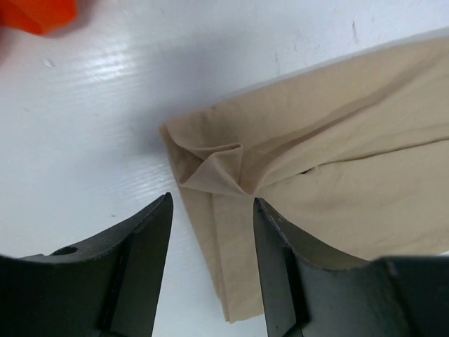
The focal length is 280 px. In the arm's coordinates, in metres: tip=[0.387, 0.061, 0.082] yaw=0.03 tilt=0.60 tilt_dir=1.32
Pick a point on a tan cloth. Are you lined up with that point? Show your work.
Tan cloth: pixel (359, 124)
Going straight down, the gripper lands at: (203, 176)
Gap right in the picture ≈ 0.136 m
Gap up in the picture ≈ 0.031 m
Picture right, in the arm's axes = (cos(yaw), sin(yaw)) = (cos(0.03), sin(0.03)) = (1.000, 0.030)
Picture up, in the arm's axes = (-sin(yaw), cos(yaw)) = (-0.030, 1.000)
Move = gap right × picture right + gap up × picture up = 0.136 × (1.000, 0.030) + 0.031 × (-0.030, 1.000) = (0.135, 0.035) m
Goal = tip + move = (0.387, 0.061) + (0.135, 0.035) = (0.522, 0.096) m
Length of the move = √(0.135² + 0.035²) = 0.139 m
Lined up (within 0.02 m)? 0.139 ≥ 0.02, so no
